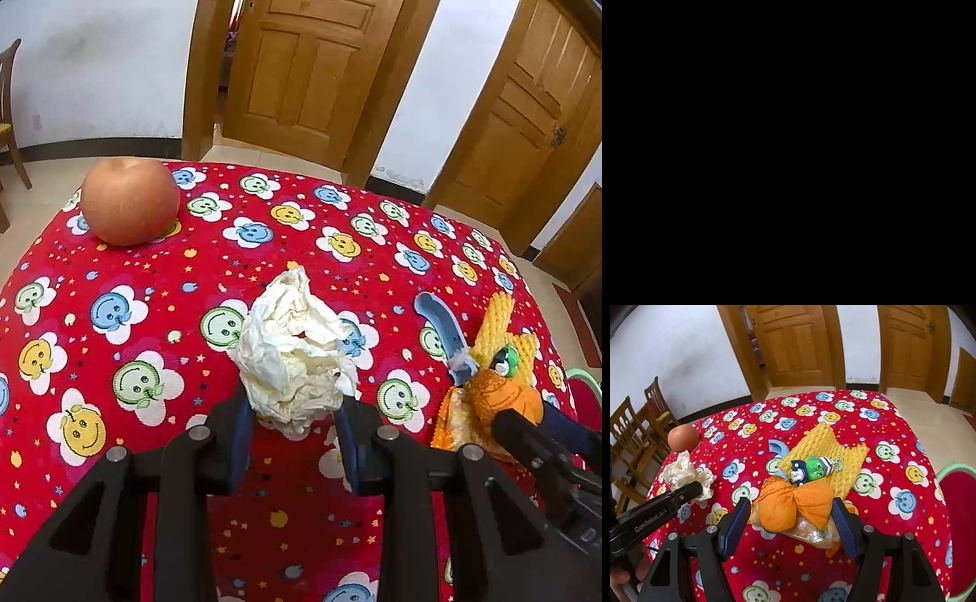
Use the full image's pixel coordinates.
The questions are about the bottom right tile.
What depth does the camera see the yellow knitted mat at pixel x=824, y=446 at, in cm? Roughly 15.8 centimeters from the viewpoint.
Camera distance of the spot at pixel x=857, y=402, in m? Roughly 0.251 meters from the viewpoint.
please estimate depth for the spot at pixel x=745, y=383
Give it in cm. Approximately 135.4 centimeters.
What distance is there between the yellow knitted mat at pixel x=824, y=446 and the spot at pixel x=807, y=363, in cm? Roughly 153.6 centimeters in a straight line.
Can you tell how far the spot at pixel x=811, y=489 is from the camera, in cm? 11.9 centimeters from the camera.
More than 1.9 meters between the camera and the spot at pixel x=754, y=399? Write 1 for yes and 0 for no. 0
